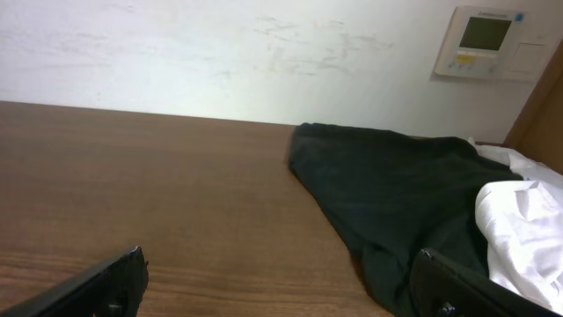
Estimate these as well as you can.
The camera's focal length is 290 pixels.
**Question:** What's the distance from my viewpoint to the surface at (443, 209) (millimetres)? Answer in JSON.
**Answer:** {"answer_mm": 361}

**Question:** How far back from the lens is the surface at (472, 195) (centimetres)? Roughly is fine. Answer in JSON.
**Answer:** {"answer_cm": 36}

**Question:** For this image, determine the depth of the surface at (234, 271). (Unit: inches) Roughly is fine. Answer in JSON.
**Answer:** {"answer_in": 12}

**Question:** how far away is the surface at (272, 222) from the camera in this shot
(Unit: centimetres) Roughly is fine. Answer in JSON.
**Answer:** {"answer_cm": 36}

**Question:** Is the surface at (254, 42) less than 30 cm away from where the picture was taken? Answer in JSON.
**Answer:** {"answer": false}

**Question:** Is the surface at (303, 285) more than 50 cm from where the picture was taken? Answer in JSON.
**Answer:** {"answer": false}

